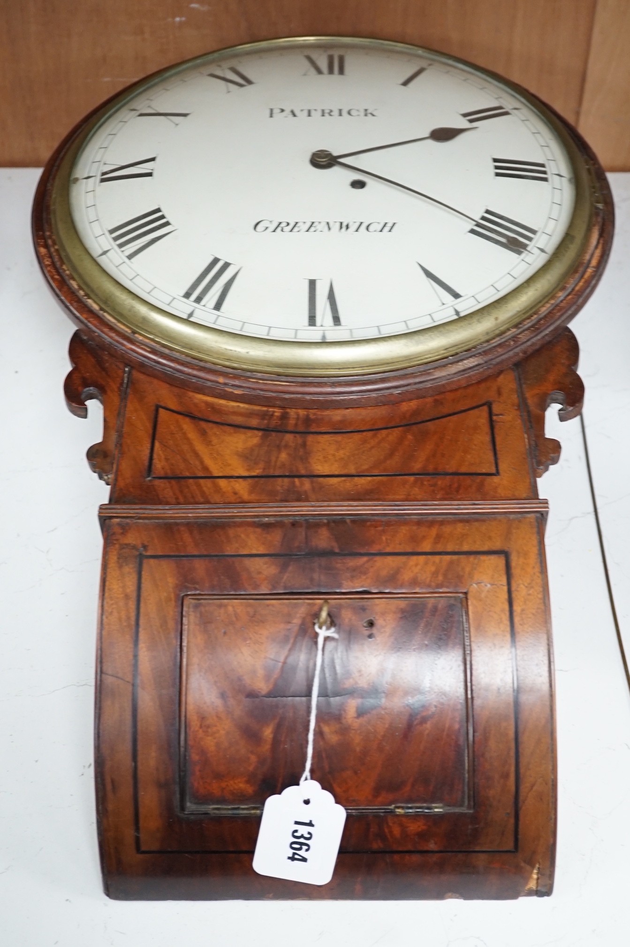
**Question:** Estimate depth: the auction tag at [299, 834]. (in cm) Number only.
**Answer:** 100.1

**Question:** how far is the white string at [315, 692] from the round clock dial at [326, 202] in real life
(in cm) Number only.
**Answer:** 30.5

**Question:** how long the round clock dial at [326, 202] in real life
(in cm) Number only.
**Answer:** 30.5

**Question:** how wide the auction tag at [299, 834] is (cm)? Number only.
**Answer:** 4.5

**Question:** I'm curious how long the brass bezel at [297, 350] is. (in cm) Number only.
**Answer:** 29.1

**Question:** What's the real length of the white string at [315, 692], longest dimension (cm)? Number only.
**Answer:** 9.1

